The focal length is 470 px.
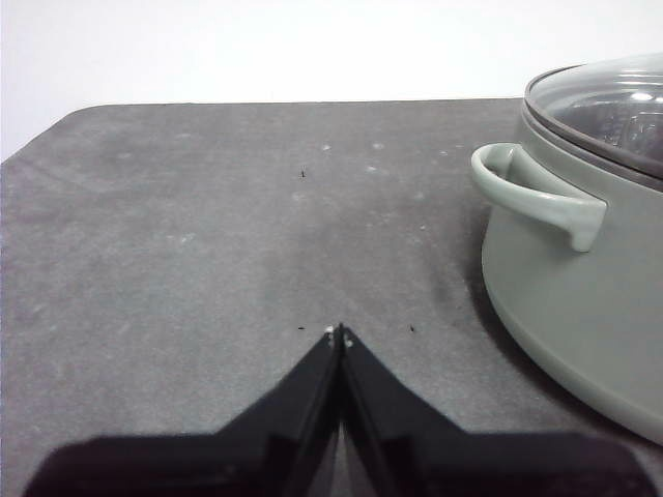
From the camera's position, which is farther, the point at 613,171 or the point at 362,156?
the point at 362,156

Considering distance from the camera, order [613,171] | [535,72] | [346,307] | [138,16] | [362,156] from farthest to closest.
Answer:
[535,72], [138,16], [362,156], [346,307], [613,171]

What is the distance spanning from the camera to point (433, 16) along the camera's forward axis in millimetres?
689

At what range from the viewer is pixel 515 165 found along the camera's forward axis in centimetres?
25.4

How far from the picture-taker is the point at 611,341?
222mm

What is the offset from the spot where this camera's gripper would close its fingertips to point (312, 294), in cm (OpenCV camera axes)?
(-2.0, 0.7, 21.3)

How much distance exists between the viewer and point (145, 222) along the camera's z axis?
43.4cm

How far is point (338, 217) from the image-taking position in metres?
0.44

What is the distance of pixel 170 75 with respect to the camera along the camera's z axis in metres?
0.71

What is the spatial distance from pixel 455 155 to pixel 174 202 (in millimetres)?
317

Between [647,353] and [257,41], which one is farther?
[257,41]

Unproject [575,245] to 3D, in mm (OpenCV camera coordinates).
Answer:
(110, -1, 220)

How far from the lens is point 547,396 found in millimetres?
268

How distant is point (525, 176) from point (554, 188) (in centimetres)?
2.3

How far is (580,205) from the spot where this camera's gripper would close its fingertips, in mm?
139

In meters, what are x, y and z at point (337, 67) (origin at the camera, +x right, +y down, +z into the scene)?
(-0.003, -0.278, 0.722)

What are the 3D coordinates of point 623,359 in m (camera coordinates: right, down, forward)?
(0.132, 0.052, 0.220)

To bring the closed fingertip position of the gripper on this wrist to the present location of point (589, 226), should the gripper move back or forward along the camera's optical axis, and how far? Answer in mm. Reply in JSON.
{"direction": "forward", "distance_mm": 79}

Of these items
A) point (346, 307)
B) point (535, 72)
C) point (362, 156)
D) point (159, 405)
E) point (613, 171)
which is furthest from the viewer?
point (535, 72)

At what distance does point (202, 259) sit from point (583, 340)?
0.28 meters

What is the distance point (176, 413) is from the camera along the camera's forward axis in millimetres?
260

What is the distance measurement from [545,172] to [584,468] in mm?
201

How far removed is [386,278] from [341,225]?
86 mm

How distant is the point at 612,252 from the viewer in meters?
0.21

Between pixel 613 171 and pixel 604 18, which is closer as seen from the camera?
pixel 613 171

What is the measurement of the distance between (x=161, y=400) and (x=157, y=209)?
0.23 metres

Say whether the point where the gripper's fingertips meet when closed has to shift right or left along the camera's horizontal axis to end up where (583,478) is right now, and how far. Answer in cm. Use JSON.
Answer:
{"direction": "right", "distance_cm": 2.7}
